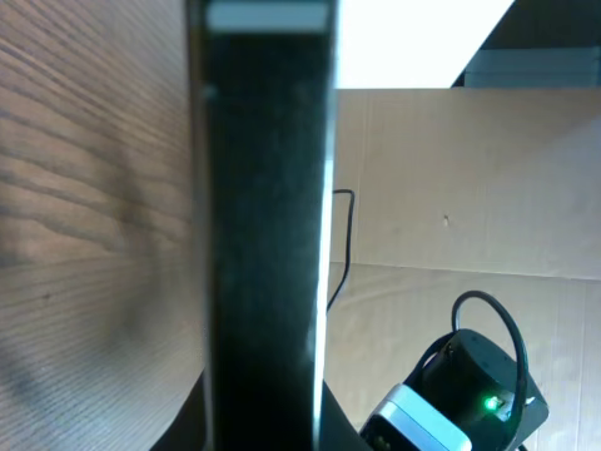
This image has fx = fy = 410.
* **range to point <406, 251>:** 0.92 m.
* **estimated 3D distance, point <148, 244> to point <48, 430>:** 0.13 m.
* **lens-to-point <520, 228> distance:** 0.89 m.
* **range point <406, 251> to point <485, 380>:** 0.67 m.
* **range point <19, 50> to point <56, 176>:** 0.06 m.
